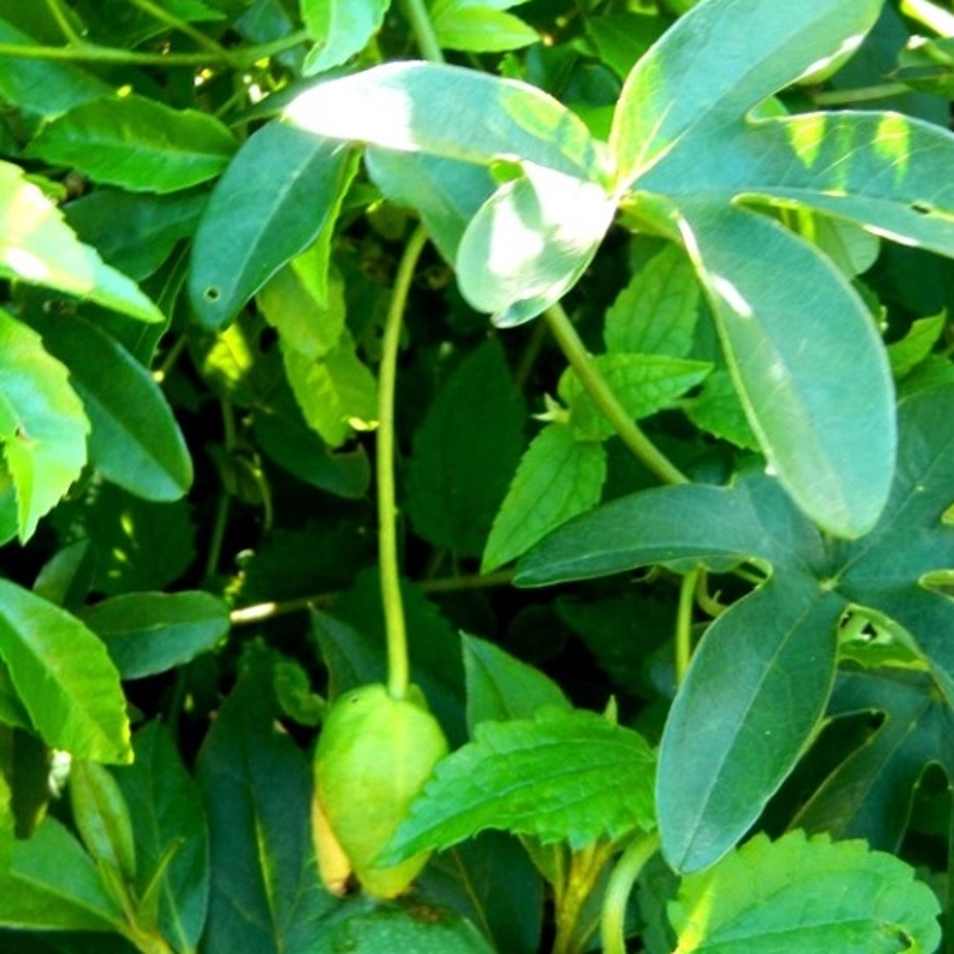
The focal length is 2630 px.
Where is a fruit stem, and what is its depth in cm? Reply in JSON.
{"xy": [385, 473], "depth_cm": 50.9}
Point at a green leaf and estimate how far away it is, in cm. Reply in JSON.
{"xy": [882, 184], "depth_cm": 44.4}
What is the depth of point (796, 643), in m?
0.48
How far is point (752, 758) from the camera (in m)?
0.46
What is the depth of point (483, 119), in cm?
44.0
